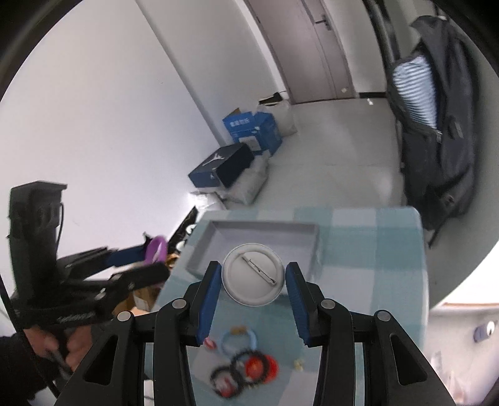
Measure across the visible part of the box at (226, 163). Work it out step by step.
Physical span ≈ 38.3 cm
Endpoints: (200, 187), (247, 145)
Span in pixels = √((247 - 200)² + (187 - 145)²) = 63 px
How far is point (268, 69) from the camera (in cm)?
177.5
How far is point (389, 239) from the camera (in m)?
0.229
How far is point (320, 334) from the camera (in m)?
0.062
